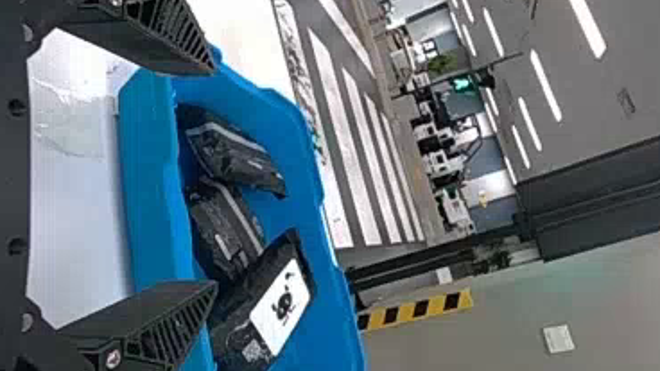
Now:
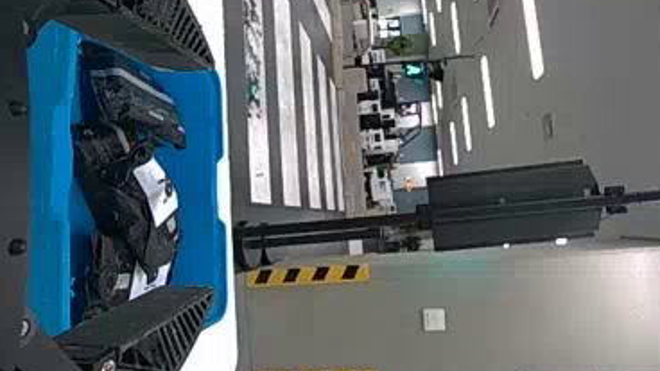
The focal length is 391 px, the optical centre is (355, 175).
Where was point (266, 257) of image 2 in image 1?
[360, 301]
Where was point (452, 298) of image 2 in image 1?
[571, 310]
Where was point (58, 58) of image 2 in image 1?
[157, 117]
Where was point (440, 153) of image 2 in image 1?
[508, 160]
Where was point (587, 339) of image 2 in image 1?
out of view
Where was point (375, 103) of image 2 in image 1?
[430, 125]
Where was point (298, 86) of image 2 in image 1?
[353, 127]
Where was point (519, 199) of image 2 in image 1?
[629, 185]
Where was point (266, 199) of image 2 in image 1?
[348, 243]
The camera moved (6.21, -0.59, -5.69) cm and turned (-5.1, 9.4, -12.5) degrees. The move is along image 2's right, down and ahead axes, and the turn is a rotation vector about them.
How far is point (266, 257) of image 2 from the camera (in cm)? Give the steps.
In image 1: (360, 301)
Lens distortion: small
With the camera's turn undone = (360, 301) rotated by (5.1, -9.4, 12.5) degrees = (273, 257)
Shift in x = 273 - 266 = 7 px, too small to triangulate
Estimated depth ≈ 284.7 cm
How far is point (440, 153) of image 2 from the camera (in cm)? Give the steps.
In image 1: (508, 160)
Lens distortion: small
With the camera's turn undone = (508, 160) rotated by (5.1, -9.4, 12.5) degrees = (442, 152)
Shift in x = 442 - 440 = 2 px, too small to triangulate
Estimated depth ≈ 702.3 cm
